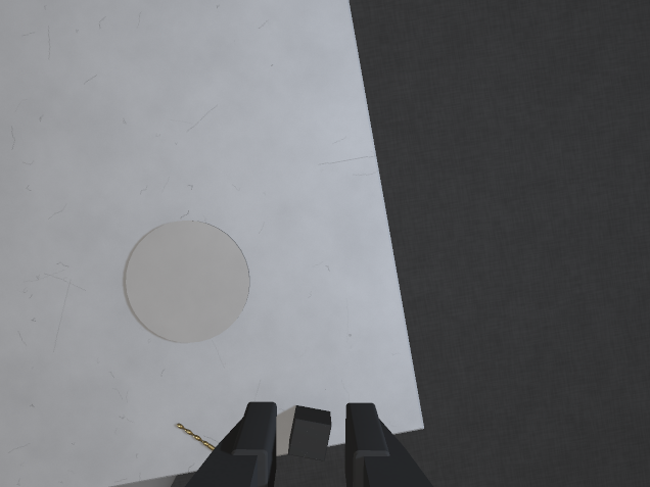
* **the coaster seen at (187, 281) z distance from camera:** 16in
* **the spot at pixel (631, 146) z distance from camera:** 43in
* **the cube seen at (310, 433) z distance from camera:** 15in
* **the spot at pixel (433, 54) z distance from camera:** 42in
